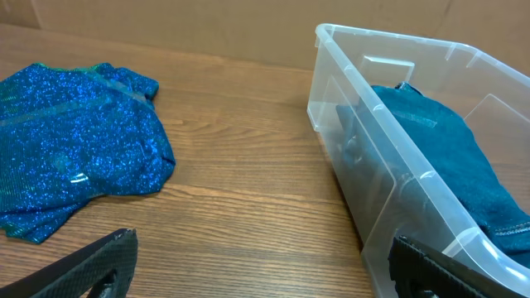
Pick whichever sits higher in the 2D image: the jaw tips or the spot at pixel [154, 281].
the jaw tips
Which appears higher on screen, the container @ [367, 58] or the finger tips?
the container @ [367, 58]
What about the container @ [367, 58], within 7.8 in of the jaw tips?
nope
